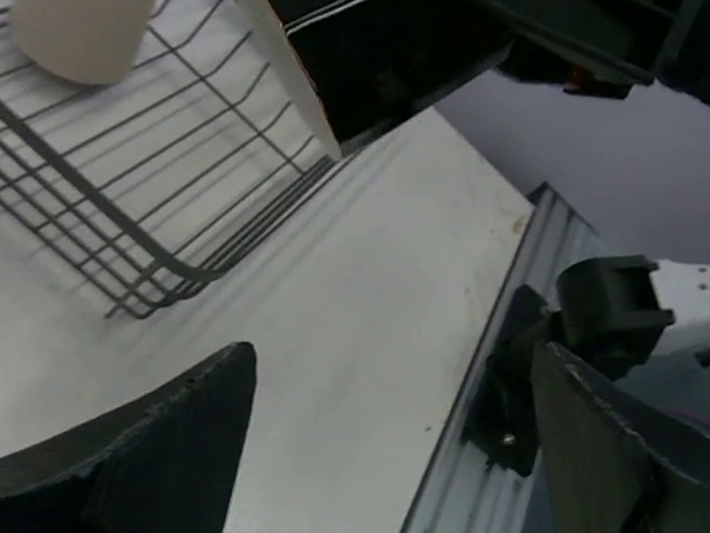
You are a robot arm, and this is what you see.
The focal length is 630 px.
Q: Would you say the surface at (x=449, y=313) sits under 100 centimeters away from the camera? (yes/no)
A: Yes.
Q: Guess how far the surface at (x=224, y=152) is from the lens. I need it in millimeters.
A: 509
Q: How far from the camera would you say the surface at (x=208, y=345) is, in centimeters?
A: 41.7
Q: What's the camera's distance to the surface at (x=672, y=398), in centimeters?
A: 69.3
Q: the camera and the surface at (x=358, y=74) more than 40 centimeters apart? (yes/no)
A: No.
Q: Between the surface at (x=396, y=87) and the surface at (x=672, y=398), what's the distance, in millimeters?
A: 626
